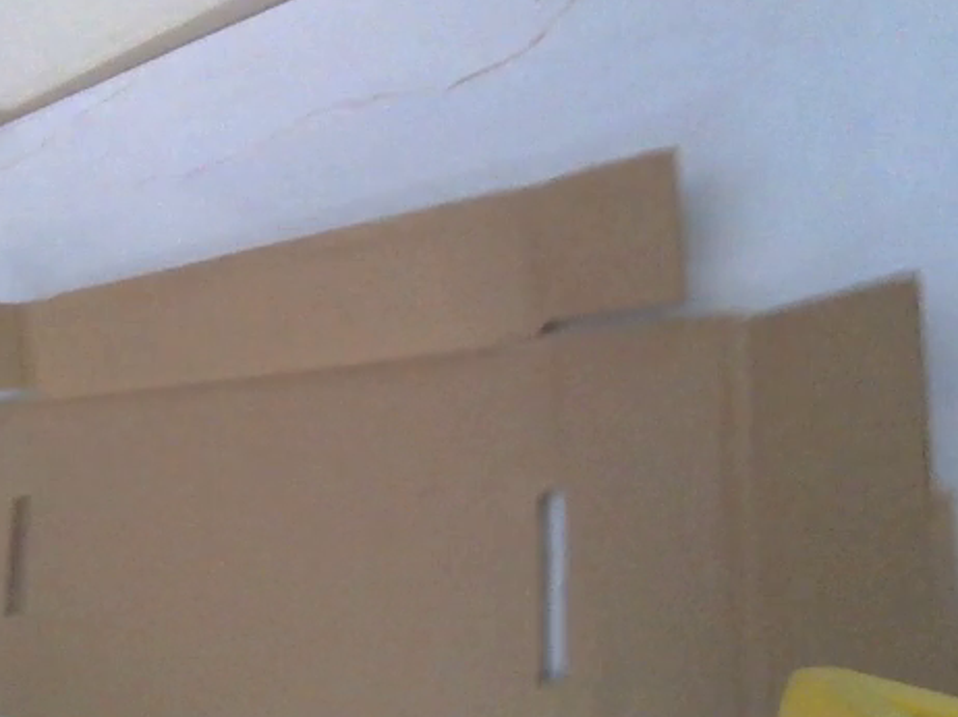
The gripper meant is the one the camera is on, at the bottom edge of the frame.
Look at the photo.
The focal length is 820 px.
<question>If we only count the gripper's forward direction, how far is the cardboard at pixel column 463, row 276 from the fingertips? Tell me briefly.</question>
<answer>Roughly 211 millimeters ahead of the tips.</answer>
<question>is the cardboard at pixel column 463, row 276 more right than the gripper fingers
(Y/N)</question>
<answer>Y</answer>
